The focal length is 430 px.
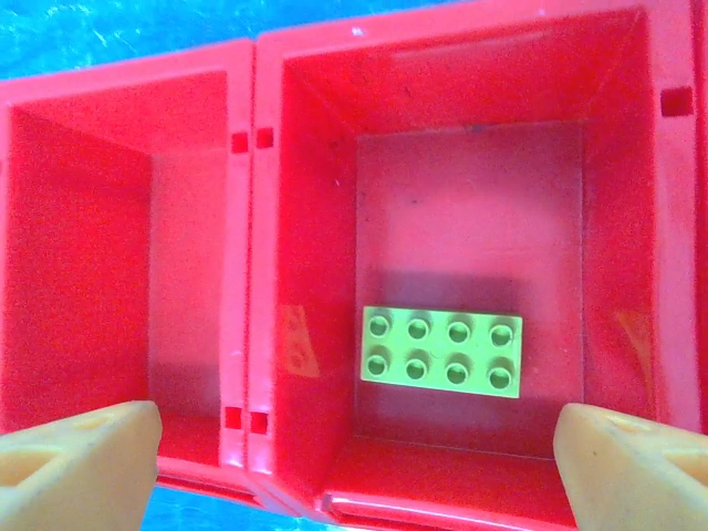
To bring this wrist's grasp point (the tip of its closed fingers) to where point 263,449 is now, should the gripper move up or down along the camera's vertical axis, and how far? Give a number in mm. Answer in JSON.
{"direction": "down", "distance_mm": 23}

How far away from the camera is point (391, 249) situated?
20.0 cm

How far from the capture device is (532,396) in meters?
0.181

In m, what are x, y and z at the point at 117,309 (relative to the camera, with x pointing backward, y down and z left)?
(-0.222, 0.024, 0.124)

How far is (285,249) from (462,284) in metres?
0.087

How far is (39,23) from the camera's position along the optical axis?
27.6 cm

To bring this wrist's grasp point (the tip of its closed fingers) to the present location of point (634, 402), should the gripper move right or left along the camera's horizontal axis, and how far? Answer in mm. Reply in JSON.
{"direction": "right", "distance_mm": 76}

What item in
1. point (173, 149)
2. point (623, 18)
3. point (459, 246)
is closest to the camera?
point (623, 18)

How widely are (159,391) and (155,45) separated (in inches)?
7.77

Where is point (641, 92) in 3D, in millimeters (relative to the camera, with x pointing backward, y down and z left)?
(-113, -45, -75)

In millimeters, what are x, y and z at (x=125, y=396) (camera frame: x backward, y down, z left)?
(-226, 71, 123)

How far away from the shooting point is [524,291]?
18.3 cm

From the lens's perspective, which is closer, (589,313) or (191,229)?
(589,313)

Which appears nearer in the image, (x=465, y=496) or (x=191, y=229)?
(x=465, y=496)

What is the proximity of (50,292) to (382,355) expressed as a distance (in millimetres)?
147

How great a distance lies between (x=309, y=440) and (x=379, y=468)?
0.038 m

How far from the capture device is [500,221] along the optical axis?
0.187 m

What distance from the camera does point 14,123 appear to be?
0.569ft

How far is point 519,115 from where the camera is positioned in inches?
6.94

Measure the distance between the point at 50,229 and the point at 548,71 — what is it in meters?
0.208

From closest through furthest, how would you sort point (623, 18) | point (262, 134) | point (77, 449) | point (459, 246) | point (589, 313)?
1. point (77, 449)
2. point (623, 18)
3. point (262, 134)
4. point (589, 313)
5. point (459, 246)

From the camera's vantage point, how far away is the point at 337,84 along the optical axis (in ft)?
0.500

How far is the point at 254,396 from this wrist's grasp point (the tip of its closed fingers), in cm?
5.3

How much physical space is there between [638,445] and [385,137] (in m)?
0.161

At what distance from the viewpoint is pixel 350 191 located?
0.196 metres

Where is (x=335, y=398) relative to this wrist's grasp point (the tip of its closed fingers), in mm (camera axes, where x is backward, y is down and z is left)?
(-87, 22, 10)

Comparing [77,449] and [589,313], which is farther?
[589,313]
